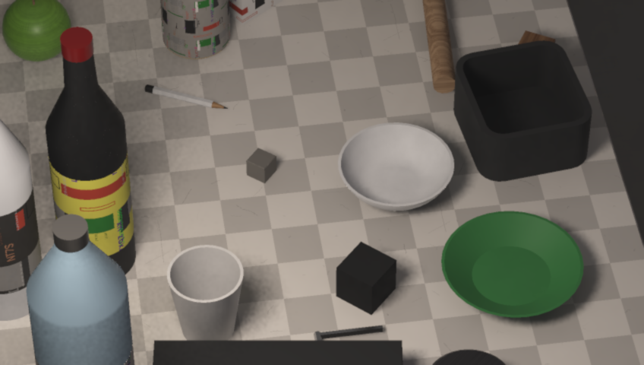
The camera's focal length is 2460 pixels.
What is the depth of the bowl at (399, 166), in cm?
252.4
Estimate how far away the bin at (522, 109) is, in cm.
272.3
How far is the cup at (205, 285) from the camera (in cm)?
238.1
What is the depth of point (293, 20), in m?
2.721
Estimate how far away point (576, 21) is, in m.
3.627
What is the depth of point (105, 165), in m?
2.339
